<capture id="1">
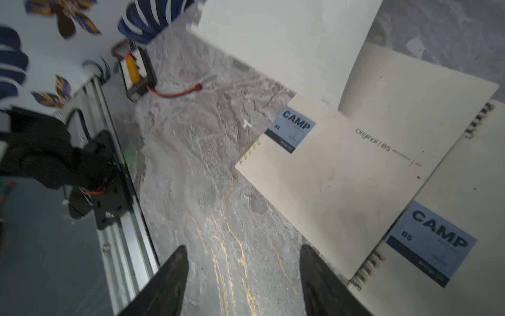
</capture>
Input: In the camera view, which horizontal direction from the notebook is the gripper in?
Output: left
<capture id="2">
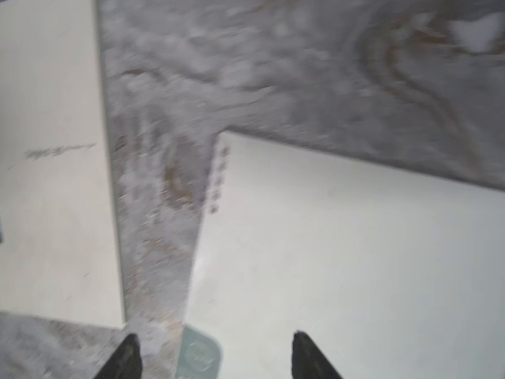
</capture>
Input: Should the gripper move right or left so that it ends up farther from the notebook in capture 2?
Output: left
